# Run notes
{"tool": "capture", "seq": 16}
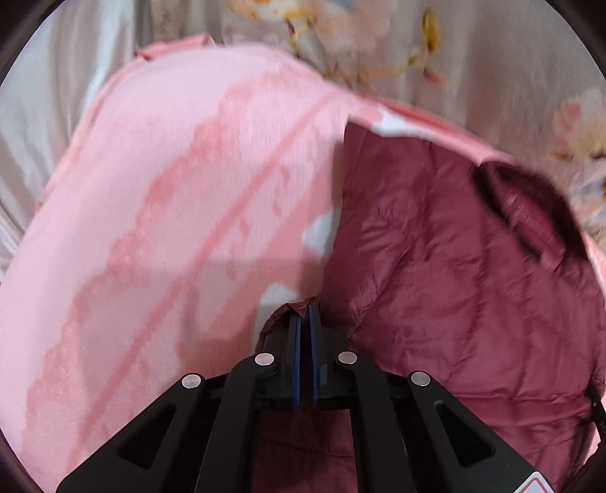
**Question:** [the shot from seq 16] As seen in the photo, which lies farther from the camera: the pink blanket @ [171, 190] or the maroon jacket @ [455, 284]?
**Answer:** the pink blanket

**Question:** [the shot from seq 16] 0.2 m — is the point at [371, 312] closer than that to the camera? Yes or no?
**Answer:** yes

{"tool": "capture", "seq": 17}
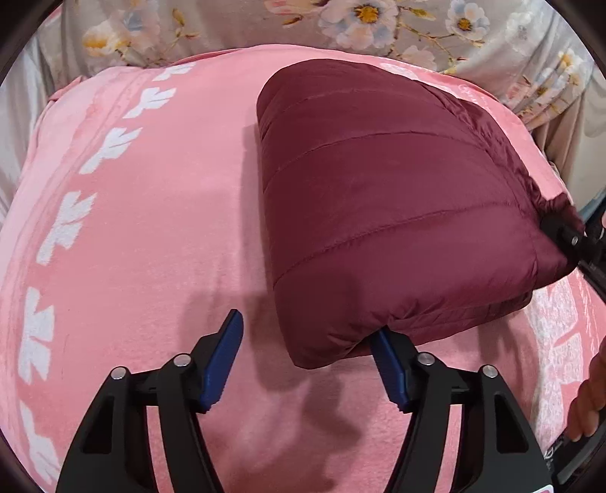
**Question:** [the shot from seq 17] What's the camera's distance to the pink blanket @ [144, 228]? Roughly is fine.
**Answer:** 0.18 m

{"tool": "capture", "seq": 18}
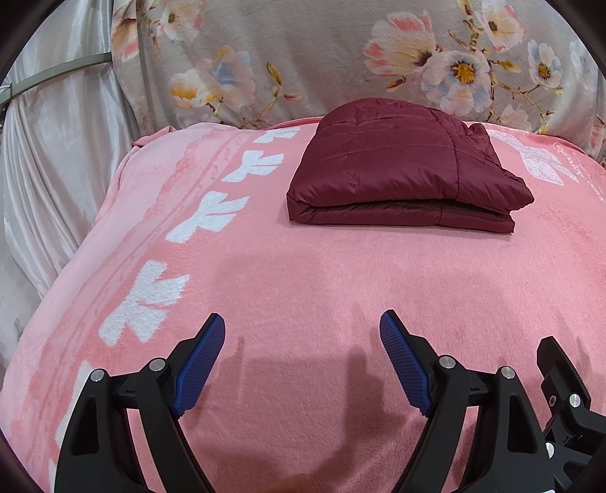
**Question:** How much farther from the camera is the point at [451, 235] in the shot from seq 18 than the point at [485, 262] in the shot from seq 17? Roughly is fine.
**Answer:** 0.10 m

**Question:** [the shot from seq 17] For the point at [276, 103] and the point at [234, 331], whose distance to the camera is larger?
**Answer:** the point at [276, 103]

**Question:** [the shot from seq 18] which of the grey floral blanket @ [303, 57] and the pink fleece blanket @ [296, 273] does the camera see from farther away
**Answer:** the grey floral blanket

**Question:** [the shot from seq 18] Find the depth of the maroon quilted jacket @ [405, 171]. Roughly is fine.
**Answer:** 0.18 m

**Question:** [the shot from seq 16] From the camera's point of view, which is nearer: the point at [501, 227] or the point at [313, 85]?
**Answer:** the point at [501, 227]

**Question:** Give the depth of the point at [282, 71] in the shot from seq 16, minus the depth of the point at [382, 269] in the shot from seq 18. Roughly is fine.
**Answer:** 0.04 m

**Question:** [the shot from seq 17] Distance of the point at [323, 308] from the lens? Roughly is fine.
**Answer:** 0.09 m

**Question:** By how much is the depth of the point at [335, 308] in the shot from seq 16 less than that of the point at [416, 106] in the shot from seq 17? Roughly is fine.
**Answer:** 0.04 m

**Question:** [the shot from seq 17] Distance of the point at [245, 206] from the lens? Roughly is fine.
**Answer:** 0.20 m

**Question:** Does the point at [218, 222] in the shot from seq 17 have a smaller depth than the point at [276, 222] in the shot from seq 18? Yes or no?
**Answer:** yes

